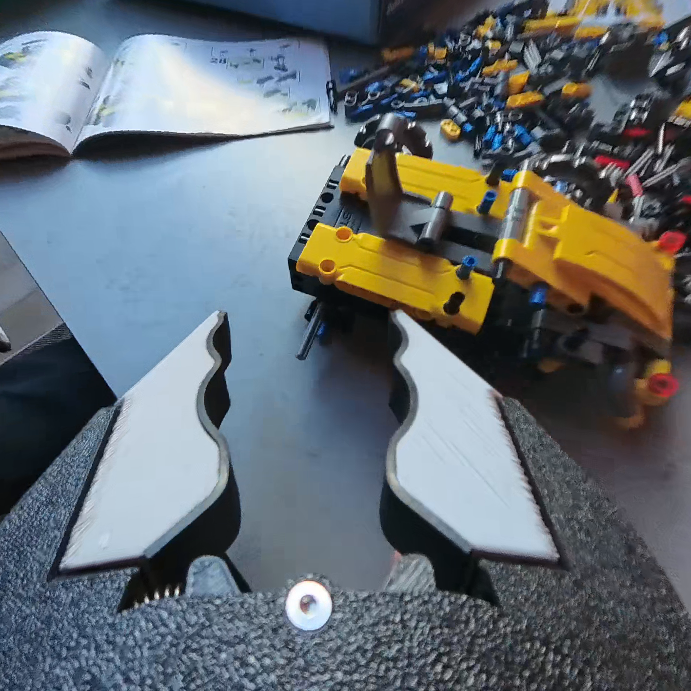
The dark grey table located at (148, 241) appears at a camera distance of 21.8cm.
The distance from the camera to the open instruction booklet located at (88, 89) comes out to 28.8cm.
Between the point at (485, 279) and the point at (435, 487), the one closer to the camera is the point at (435, 487).
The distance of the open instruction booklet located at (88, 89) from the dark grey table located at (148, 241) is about 17.3cm.
